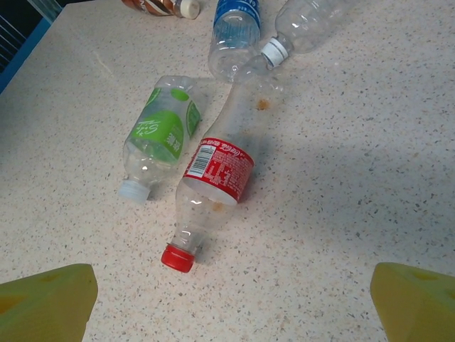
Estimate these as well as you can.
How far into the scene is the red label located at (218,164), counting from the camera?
26.3 centimetres
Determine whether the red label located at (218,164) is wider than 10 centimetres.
nope
